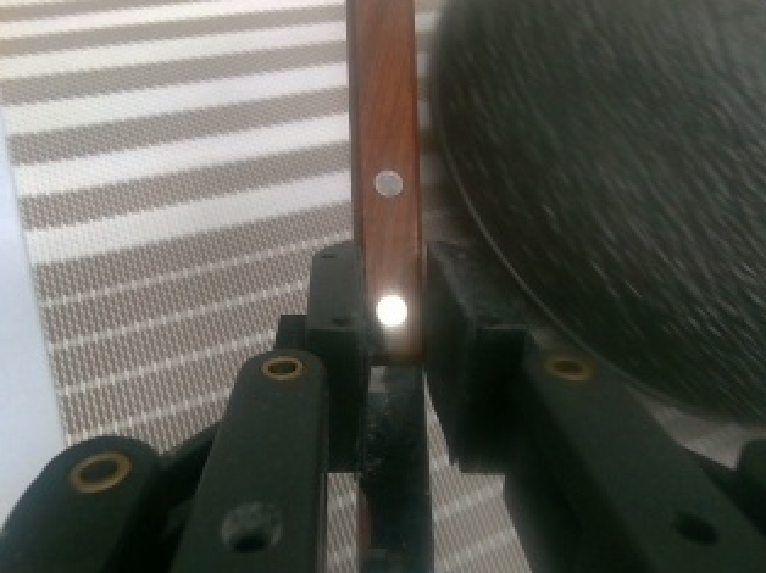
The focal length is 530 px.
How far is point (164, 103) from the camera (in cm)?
17.8
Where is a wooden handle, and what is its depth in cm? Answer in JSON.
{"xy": [398, 218], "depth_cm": 10.2}
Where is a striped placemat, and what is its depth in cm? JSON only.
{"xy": [171, 86], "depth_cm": 18.1}
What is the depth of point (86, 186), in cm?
16.2
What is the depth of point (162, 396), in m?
0.145
